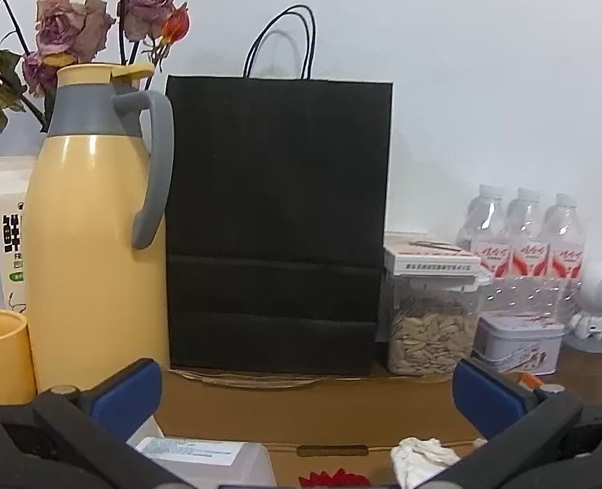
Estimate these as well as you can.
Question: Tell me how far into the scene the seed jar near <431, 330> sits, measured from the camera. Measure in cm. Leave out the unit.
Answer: 49.7

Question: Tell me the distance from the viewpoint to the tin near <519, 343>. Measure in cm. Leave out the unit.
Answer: 49.5

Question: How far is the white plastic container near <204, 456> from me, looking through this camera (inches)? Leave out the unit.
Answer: 7.8

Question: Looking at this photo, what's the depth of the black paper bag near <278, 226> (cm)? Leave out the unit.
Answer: 49.8

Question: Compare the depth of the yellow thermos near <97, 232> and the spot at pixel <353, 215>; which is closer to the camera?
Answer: yellow thermos near <97, 232>

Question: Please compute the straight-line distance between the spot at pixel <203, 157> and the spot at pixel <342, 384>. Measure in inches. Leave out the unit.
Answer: 11.3

